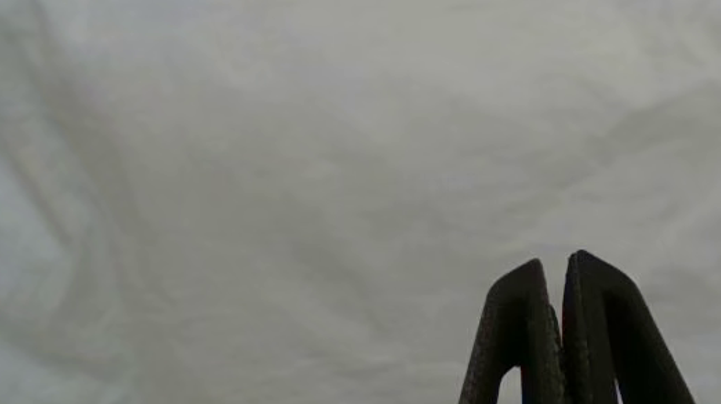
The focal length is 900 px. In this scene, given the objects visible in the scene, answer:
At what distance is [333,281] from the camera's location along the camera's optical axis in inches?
16.33

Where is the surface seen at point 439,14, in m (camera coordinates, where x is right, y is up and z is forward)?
(0.035, 0.079, 0.397)

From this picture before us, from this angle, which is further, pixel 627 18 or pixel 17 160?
pixel 17 160

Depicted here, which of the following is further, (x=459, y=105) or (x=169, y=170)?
(x=169, y=170)

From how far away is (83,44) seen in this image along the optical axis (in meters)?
0.417

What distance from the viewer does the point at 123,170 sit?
1.403 feet

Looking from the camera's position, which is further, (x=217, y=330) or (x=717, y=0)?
(x=217, y=330)

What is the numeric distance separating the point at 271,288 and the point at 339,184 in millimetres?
62

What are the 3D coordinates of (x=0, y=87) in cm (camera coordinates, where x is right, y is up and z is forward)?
(-15.9, 4.9, 44.0)

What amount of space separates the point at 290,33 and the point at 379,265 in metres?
0.105

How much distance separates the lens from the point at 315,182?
403mm

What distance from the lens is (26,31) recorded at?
424mm

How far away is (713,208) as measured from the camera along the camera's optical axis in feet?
1.233

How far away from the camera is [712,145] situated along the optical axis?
1.229 ft

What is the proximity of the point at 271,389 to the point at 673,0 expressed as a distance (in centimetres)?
25.6

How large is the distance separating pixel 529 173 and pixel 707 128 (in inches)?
3.05

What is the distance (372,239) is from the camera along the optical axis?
40.4cm

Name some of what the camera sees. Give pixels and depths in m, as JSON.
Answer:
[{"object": "hanging duvet", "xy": [311, 167], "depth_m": 0.402}]
